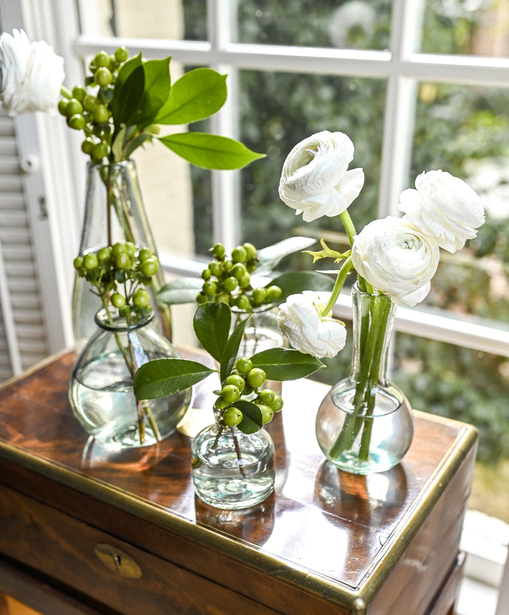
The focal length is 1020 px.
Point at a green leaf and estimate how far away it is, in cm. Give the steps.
Location: (209, 151)
Opposite edges: (159, 140), (263, 157)
Size in pixels = sqrt((263 - 159)**2 + (157 - 140)**2) = 105 px
Actual size ~ 8.1 cm
Distance from the camera = focal length * actual size / size in pixels = 1020 * 8.1 / 105 = 78.7 cm
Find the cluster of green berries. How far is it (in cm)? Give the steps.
Location: (95, 103)
Opposite edges: (84, 153), (105, 52)
Size in pixels = sqrt((105 - 84)**2 + (153 - 52)**2) = 103 px
Actual size ~ 7.6 cm
Distance from the camera = focal length * actual size / size in pixels = 1020 * 7.6 / 103 = 75.3 cm
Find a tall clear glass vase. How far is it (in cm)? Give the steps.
Location: (366, 398)
Opposite edges: (360, 472), (373, 295)
Size in pixels = sqrt((373 - 360)**2 + (472 - 295)**2) = 177 px
Actual size ~ 12.4 cm
Distance from the camera = focal length * actual size / size in pixels = 1020 * 12.4 / 177 = 71.5 cm
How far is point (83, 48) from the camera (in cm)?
103.6
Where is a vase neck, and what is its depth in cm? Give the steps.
Location: (371, 331)
Opposite edges: (372, 294), (379, 380)
Size in pixels = sqrt((379 - 372)**2 + (380 - 294)**2) = 86 px
Actual size ~ 5.8 cm
Distance from the camera = focal length * actual size / size in pixels = 1020 * 5.8 / 86 = 68.8 cm
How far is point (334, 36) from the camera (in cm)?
111.9
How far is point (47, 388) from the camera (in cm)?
86.4
